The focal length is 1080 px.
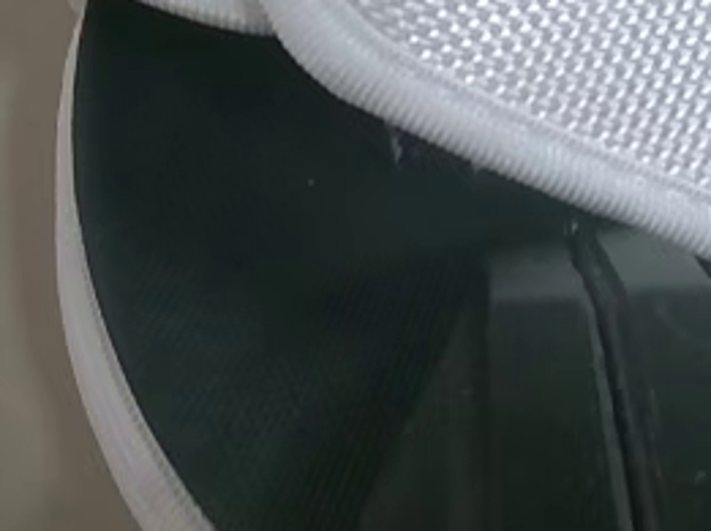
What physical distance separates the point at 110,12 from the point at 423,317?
4.1 centimetres

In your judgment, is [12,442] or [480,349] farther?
[12,442]

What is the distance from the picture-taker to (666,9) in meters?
0.10

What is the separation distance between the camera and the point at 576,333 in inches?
2.76

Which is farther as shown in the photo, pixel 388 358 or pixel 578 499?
pixel 388 358

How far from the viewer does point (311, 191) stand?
0.316ft

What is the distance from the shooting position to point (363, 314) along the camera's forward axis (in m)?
0.09

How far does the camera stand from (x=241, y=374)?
3.68 inches

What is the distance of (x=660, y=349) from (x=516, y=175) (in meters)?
0.03

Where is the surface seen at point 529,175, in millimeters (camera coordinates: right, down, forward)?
(15, -8, 91)

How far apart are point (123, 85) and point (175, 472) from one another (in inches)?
1.39

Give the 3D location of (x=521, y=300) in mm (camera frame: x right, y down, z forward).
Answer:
(12, 2, 76)

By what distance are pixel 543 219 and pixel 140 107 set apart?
0.124ft

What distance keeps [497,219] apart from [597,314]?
2.2cm

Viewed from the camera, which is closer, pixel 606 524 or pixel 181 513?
pixel 606 524

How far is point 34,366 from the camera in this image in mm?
112

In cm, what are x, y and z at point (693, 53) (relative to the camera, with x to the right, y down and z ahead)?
(3.1, -2.0, 9.5)

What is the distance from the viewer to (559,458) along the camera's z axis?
61 mm

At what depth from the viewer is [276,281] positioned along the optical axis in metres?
0.10

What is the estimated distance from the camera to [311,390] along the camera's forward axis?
9.3 centimetres
